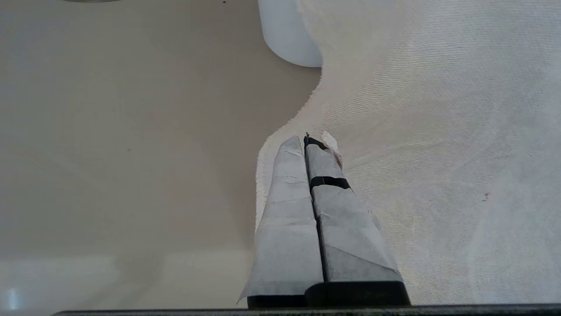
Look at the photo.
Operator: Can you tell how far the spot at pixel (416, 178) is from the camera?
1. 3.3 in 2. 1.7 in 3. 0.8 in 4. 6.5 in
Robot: 4
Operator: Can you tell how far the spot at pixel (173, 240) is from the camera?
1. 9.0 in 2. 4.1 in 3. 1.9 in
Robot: 1
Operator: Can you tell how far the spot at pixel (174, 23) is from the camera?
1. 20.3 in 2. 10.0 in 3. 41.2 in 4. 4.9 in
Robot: 2
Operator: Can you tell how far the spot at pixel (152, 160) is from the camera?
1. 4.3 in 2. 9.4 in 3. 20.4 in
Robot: 2
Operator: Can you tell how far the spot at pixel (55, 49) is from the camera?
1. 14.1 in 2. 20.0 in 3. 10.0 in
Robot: 3
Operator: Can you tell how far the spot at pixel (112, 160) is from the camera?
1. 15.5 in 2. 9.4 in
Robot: 2
